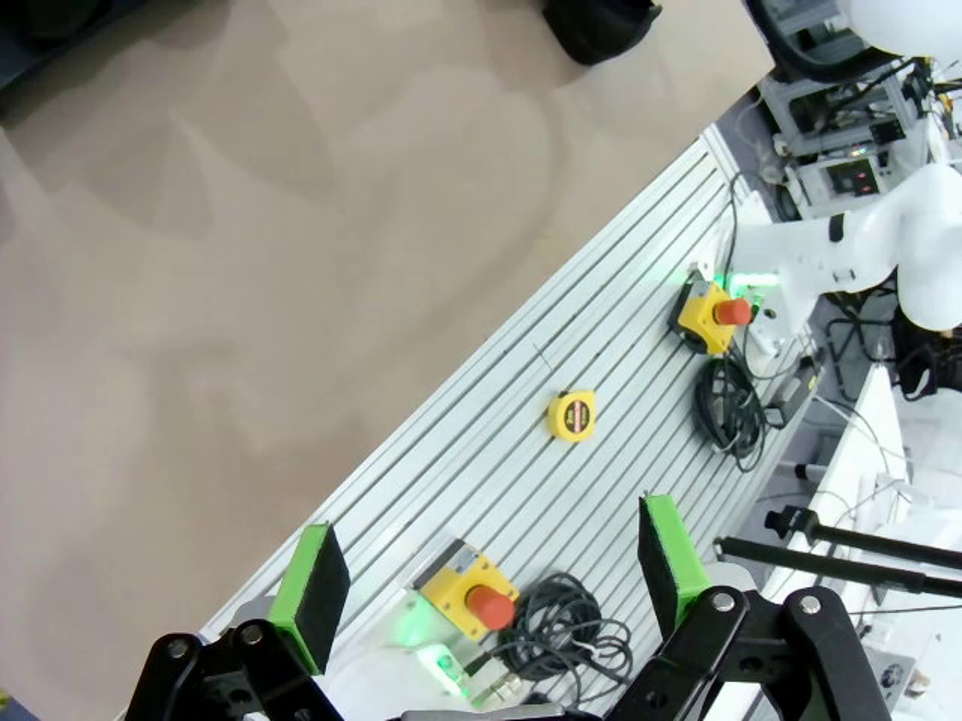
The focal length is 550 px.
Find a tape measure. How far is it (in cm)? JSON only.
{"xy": [573, 409], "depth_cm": 62.9}
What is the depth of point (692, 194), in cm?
76.7
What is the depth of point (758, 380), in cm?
82.9
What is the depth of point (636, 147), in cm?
52.5
